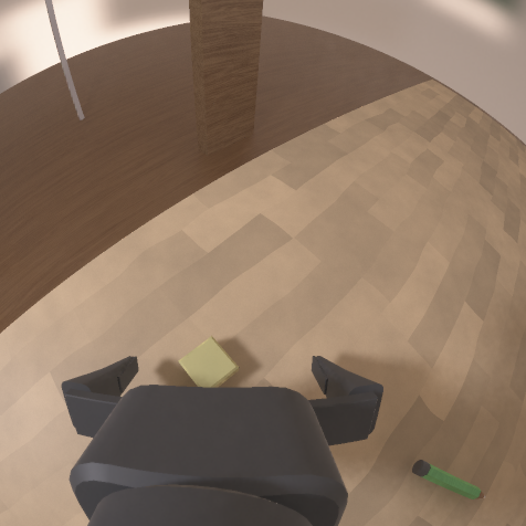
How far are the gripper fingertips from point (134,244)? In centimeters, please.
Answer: 12.3
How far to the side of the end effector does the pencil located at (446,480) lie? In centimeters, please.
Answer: 15.3 to the right
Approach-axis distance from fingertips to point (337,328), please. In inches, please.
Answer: 1.2
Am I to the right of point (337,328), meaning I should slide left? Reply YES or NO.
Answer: NO
